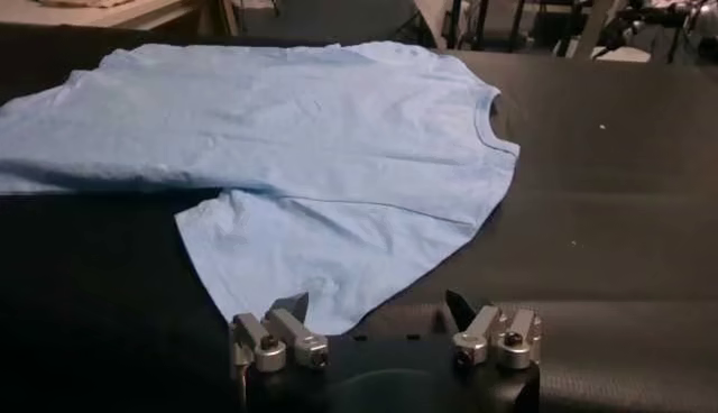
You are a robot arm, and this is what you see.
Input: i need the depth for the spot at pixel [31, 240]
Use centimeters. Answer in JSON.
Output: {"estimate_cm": 28.0}
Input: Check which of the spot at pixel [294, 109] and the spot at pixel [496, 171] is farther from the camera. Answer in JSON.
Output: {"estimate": "spot at pixel [294, 109]"}
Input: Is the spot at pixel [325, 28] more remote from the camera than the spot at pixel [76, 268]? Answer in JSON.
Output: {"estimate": true}
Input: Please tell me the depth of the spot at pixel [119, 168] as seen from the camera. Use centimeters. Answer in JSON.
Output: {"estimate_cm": 32.4}
